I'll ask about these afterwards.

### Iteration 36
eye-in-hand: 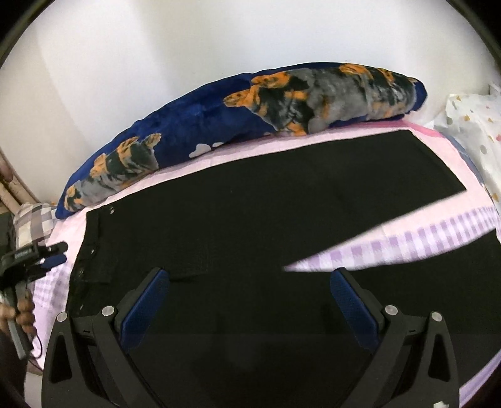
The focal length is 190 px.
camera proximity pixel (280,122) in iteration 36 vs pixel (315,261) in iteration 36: Pixel (315,261) in iteration 36

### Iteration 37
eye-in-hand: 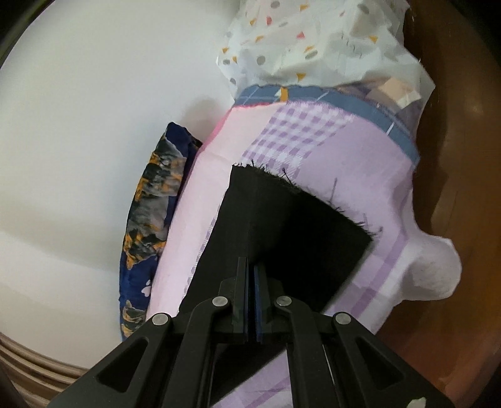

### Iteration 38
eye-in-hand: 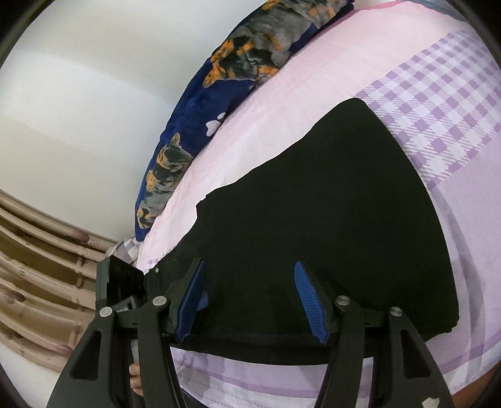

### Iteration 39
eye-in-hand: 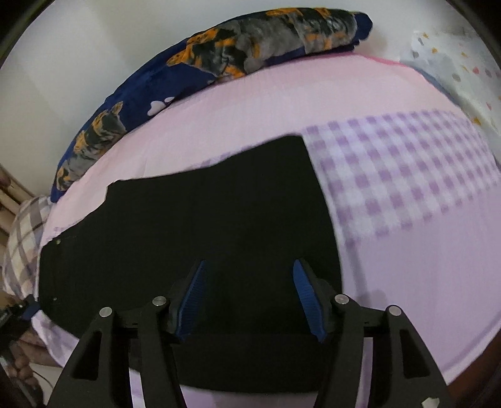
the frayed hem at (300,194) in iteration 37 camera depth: 175 millimeters
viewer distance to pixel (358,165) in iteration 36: 266 millimeters
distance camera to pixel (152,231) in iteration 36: 280 millimeters
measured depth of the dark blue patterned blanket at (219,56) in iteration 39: 279 millimeters
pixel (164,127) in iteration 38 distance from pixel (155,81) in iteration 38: 169 millimeters
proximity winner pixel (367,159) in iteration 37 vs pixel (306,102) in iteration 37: Pixel (367,159) in iteration 37
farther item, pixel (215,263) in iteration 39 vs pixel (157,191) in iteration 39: Pixel (157,191) in iteration 39
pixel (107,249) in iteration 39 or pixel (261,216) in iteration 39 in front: Pixel (261,216) in iteration 39
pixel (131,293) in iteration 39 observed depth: 155 millimeters
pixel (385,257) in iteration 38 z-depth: 102 millimeters
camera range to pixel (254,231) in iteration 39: 147 millimeters
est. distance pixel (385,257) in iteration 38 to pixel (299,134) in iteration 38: 181 millimeters
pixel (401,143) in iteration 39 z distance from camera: 147 millimeters
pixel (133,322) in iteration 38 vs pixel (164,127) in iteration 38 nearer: Pixel (133,322) in iteration 38
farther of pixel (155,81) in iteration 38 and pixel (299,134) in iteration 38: Pixel (155,81) in iteration 38
